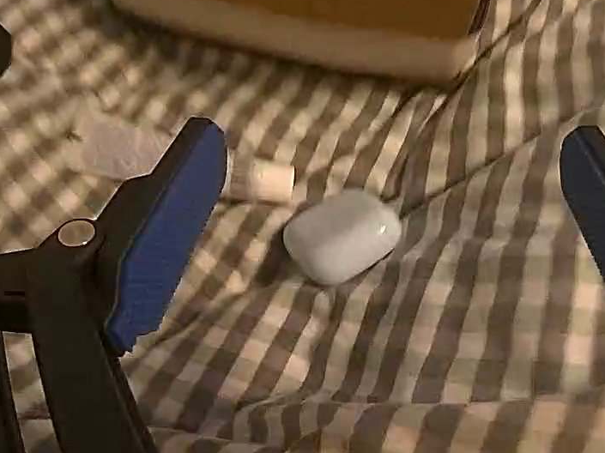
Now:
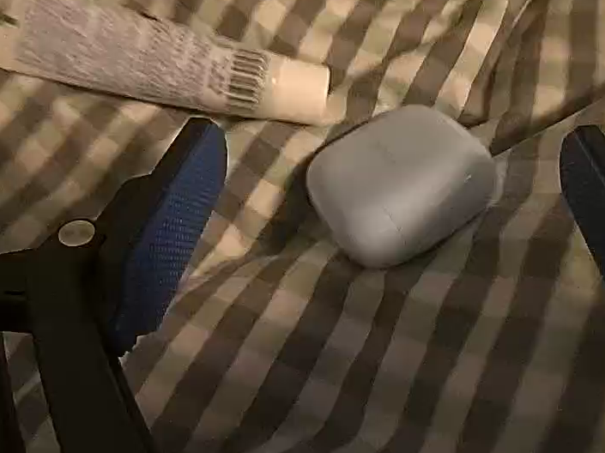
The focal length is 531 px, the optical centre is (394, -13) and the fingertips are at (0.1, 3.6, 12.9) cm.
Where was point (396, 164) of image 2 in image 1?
[340, 223]
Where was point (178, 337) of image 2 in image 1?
[205, 337]
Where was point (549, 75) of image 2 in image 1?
[436, 166]
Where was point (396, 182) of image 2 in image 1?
[341, 233]
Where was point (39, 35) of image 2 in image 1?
[101, 148]
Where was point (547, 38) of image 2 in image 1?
[436, 142]
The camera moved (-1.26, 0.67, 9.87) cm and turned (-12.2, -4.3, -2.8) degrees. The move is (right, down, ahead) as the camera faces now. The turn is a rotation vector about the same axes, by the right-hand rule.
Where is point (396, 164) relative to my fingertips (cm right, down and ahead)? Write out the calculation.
Same point in image 1: (340, 223)
Lens distortion: too large to triangulate
Estimated depth ~ 13.7 cm
Right of the camera ~ 0.0 cm
Down from the camera ~ 4.8 cm
Offset = (right, down, depth) - fingertips = (0.0, 4.8, 13.7) - (0.1, 3.6, 12.9) = (-0.1, 1.2, 0.8) cm
Between the fingers? maybe
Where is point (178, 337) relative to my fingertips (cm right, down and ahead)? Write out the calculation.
Same point in image 1: (205, 337)
Lens distortion: too large to triangulate
Estimated depth ~ 11.5 cm
Right of the camera ~ -6.0 cm
Down from the camera ~ 9.8 cm
Offset = (right, down, depth) - fingertips = (-6.0, 9.8, 11.5) - (0.1, 3.6, 12.9) = (-6.1, 6.2, -1.4) cm
Between the fingers? no
